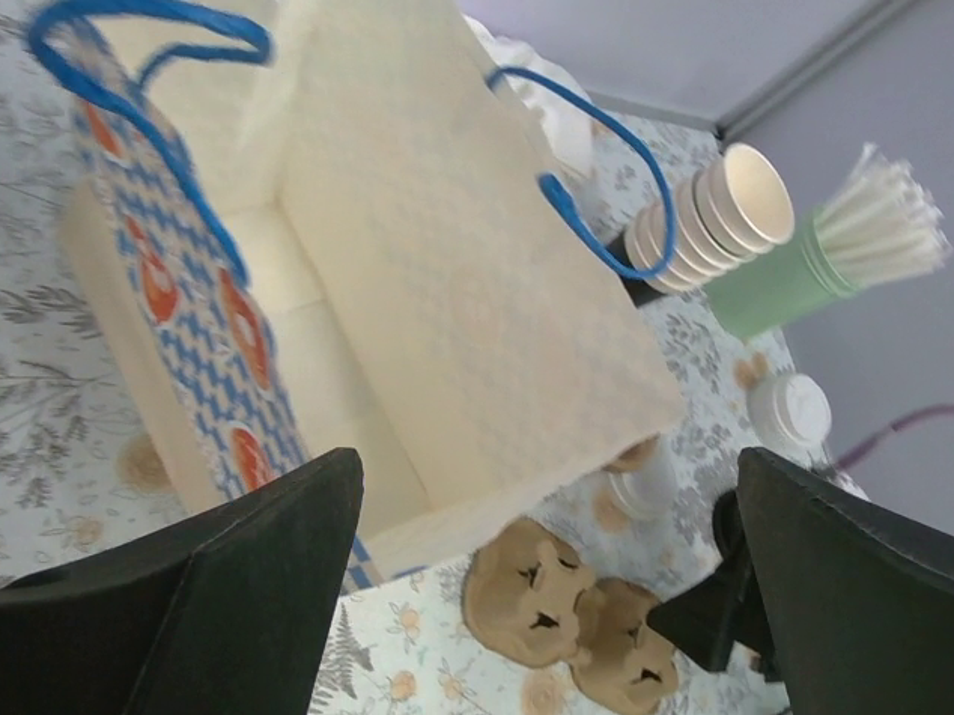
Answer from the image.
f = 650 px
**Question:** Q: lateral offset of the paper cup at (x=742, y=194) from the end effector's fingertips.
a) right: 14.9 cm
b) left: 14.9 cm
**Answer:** a

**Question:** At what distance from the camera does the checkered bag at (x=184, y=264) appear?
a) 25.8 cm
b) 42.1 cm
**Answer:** a

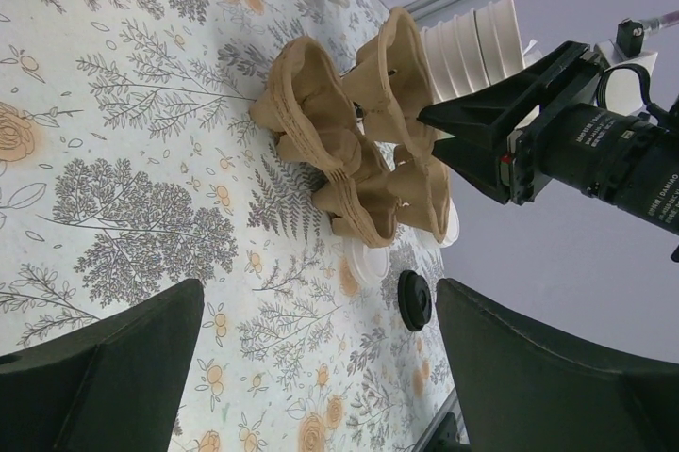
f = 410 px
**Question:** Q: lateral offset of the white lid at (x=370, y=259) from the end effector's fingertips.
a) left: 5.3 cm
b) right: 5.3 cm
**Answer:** b

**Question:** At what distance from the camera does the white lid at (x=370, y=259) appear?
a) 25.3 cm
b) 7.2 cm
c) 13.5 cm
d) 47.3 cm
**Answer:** d

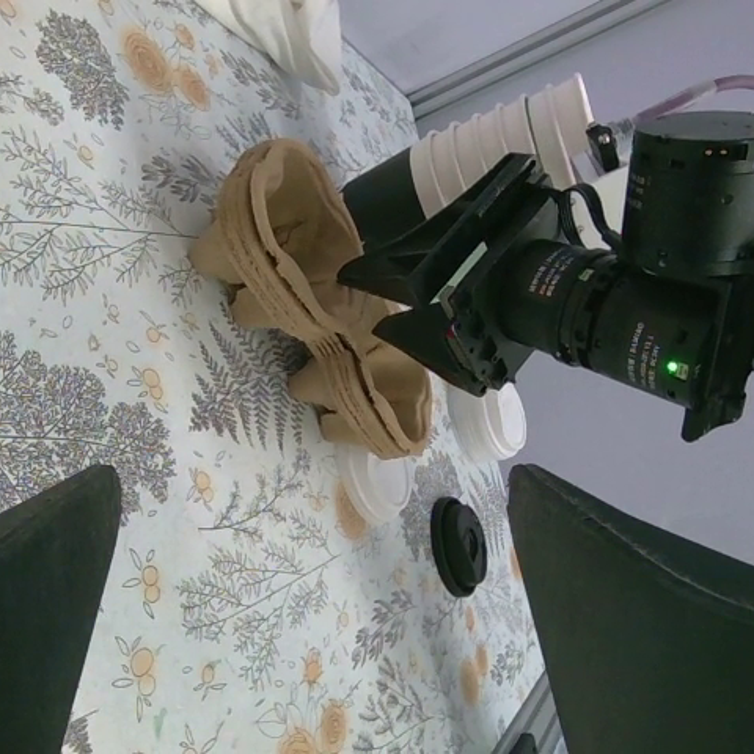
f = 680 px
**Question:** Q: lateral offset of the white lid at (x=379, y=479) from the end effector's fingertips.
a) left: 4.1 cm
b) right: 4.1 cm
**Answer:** b

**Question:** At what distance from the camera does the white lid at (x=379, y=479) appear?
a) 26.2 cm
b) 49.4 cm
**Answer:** b

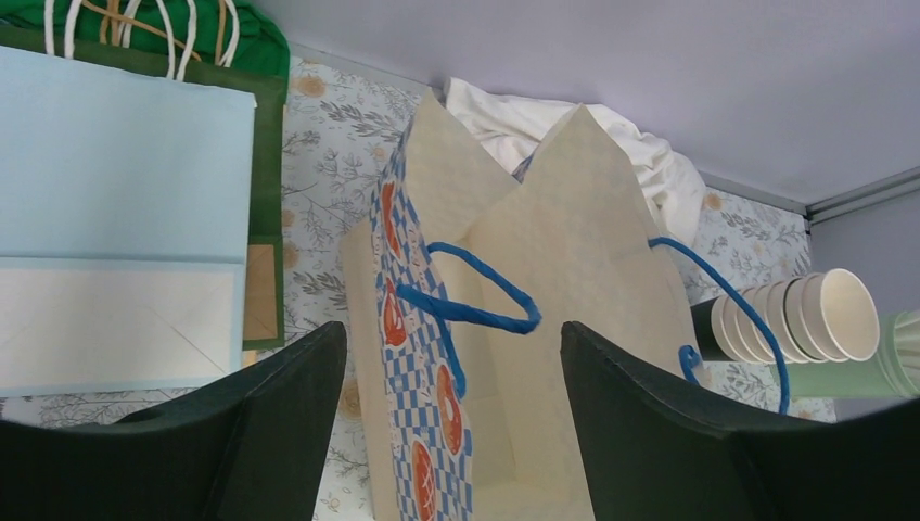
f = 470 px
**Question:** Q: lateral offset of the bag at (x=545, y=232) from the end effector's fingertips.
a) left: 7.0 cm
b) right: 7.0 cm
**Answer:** b

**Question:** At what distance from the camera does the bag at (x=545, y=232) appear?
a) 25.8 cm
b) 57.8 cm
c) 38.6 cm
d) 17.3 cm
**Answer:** c

